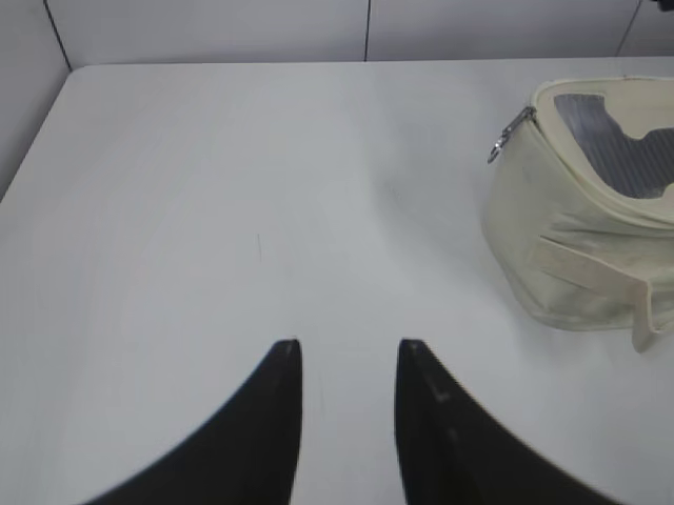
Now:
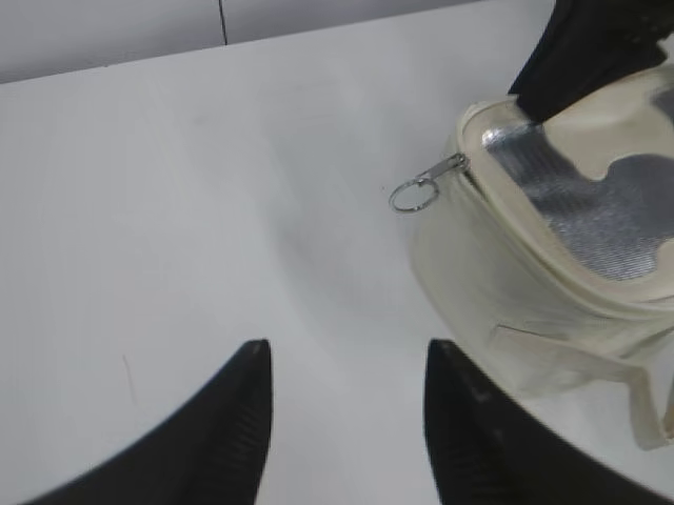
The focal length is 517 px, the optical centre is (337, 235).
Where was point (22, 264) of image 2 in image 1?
[195, 160]
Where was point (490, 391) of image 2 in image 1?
on the gripper
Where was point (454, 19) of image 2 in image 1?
[551, 69]
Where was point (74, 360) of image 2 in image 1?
[216, 220]
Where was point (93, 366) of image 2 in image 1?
[228, 227]
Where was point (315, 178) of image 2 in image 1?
[411, 150]
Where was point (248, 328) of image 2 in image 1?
[339, 229]
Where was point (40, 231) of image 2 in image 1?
[210, 145]
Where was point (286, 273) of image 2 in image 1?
[375, 203]
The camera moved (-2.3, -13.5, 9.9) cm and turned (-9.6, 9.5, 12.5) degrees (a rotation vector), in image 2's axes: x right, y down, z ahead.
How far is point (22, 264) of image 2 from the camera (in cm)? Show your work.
Match in image 1: (195, 160)
Lens distortion: small
Without the rotation = (195, 160) rotated by (9.6, -9.5, -12.5) degrees = (66, 107)
Parallax in y = 107 - 264 = -157 px
Pixels from centre = 107 - 235 = -128 px
Depth = (focal length * move down - pixels from centre * move ahead) / parallax = (517 * (-13.5) - (-128) * 9.9) / (-157) = (-6979.5 - (-1267.2)) / (-157) = -5712.3 / (-157) = 36.4 cm
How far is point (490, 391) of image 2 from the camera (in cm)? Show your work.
Match in image 1: it moves with the camera, so can't triangulate
Depth by eye ≈ 9.2 cm
